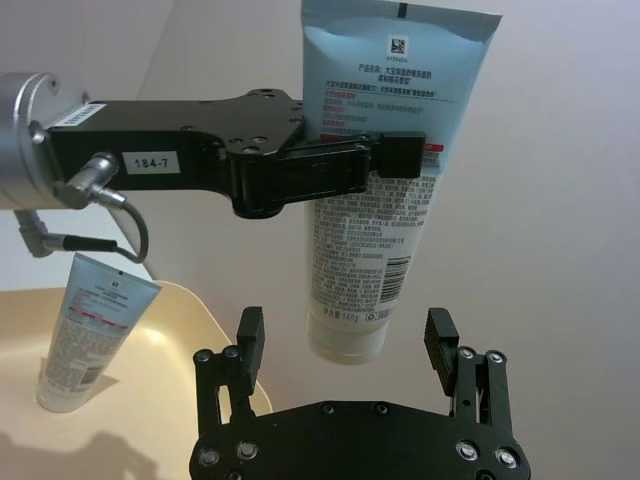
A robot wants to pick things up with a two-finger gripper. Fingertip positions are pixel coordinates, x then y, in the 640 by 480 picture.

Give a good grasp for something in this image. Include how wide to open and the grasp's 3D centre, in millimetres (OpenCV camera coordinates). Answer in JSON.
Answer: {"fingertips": [[57, 278], [154, 318]], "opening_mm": 89, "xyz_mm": [-195, 54, 354]}

